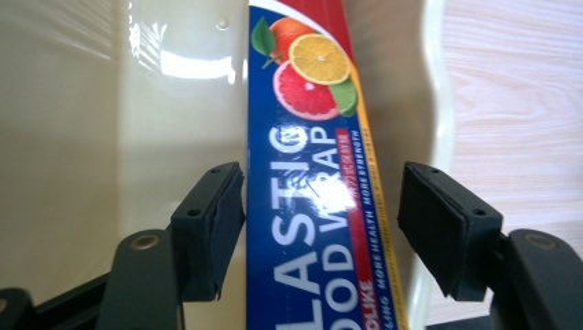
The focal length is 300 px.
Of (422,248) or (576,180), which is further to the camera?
(576,180)

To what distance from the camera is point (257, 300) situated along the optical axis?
0.254 feet

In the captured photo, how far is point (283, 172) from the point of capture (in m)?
0.091

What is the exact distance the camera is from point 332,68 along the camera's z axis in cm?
12.0

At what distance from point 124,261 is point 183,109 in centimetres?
18.4

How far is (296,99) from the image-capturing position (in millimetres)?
105

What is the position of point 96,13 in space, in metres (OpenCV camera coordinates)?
(-0.120, -0.094, 0.182)

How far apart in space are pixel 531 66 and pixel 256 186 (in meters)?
0.347

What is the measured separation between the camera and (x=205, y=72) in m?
0.226

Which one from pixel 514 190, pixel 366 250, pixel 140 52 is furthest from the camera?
pixel 514 190

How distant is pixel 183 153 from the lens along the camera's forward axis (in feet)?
0.761

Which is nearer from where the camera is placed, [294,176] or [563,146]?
[294,176]

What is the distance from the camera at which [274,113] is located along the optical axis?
0.099m

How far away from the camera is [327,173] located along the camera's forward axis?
0.303ft

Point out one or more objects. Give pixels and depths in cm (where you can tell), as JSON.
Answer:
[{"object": "cream bin", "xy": [83, 138]}, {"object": "plastic-wrap box", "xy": [310, 206], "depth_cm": 8.8}]

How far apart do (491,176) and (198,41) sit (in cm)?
31.3

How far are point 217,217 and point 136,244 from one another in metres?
0.019

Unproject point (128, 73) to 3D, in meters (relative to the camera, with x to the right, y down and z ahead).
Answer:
(-0.116, -0.065, 0.212)
